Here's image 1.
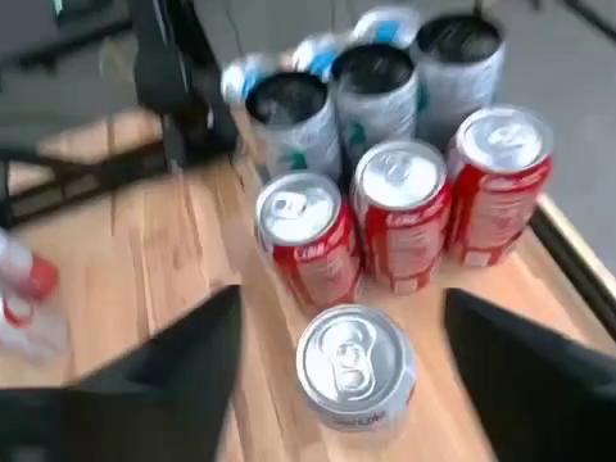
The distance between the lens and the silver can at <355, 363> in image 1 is 210 millimeters.
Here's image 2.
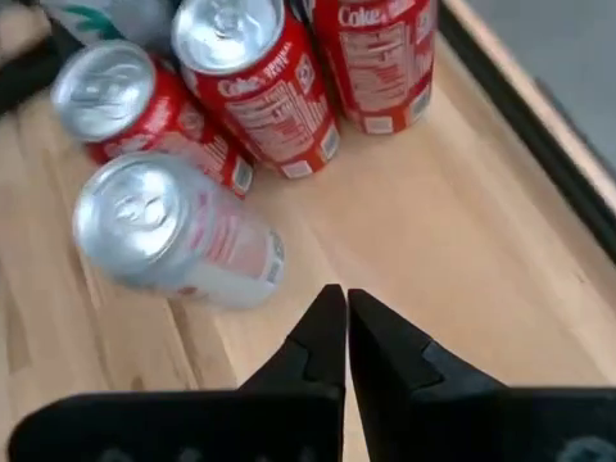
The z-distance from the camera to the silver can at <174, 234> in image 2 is 170 millimeters.
